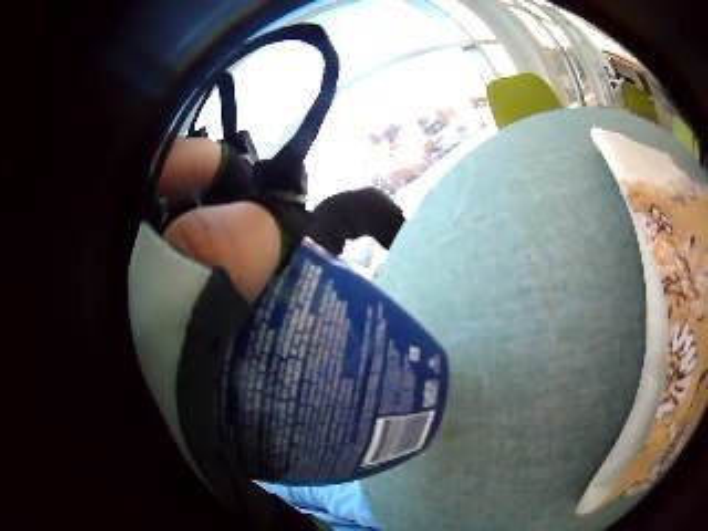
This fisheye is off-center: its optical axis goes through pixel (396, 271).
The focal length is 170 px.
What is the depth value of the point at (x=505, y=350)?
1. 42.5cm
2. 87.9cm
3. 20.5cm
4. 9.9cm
4. 9.9cm
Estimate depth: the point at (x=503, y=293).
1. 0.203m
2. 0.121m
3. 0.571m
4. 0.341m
2. 0.121m
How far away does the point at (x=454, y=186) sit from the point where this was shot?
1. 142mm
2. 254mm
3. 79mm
2. 254mm
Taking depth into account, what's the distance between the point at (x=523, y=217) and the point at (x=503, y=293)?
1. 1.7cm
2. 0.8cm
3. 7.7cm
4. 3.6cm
3. 7.7cm
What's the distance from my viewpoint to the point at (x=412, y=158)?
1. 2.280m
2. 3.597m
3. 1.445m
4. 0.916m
3. 1.445m
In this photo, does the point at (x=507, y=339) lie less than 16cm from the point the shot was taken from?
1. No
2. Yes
2. Yes
